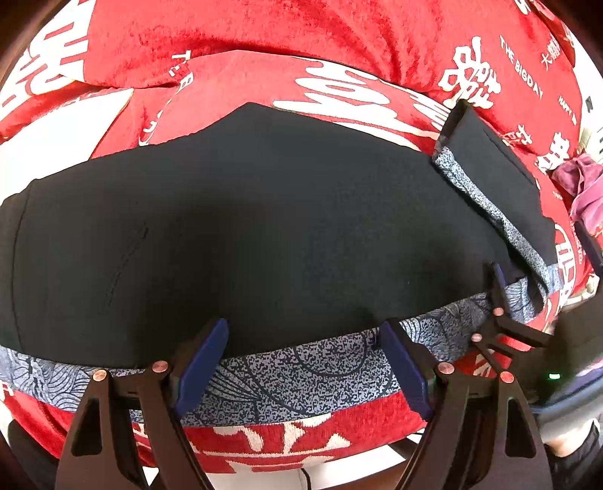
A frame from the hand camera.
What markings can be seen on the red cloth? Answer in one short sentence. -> The red cloth has white printed characters and lettering on it.
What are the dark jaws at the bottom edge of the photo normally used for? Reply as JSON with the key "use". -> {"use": "gripping and picking up objects"}
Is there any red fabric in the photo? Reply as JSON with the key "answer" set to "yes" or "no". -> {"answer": "yes"}
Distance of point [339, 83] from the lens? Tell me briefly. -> About 273mm.
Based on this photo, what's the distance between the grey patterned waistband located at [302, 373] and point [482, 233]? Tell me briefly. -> About 200mm, straight-line.
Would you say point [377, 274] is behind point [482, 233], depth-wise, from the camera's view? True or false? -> False
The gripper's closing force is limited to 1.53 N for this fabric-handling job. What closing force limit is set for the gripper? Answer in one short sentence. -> The closing force limit is 1.53 N.
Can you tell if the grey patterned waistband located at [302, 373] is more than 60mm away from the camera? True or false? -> True
